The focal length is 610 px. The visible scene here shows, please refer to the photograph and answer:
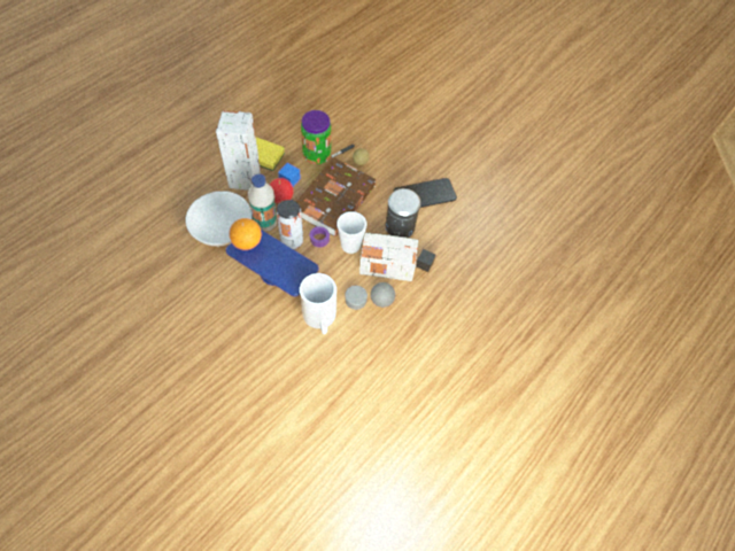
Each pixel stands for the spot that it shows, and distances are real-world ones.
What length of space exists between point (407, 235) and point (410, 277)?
0.375ft

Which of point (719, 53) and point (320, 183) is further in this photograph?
point (719, 53)

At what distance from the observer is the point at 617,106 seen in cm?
174.0

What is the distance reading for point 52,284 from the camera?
137.2 cm

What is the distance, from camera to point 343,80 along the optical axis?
173.6 cm

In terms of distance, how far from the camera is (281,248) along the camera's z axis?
1372 millimetres

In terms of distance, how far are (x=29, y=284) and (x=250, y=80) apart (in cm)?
79.6

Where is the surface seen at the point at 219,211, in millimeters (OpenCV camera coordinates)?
(-361, -156, 1486)

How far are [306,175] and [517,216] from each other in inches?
21.39

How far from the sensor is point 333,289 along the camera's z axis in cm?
129.9

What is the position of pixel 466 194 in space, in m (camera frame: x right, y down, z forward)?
(0.251, -0.206, 1.558)

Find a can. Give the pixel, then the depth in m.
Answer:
[402,214], 1.386 m

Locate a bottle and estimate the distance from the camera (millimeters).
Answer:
(262,203), 1376 millimeters

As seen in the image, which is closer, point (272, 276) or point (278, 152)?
point (272, 276)

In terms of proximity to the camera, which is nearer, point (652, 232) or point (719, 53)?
point (652, 232)

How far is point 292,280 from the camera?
4.371 ft

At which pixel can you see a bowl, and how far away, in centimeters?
[216,217], 147.9 centimeters

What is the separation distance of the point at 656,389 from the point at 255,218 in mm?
968

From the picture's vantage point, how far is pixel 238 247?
4.381 feet

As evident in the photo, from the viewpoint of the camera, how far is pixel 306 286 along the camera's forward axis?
1.305 m

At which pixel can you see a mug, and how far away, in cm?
(318,294), 136.6 cm
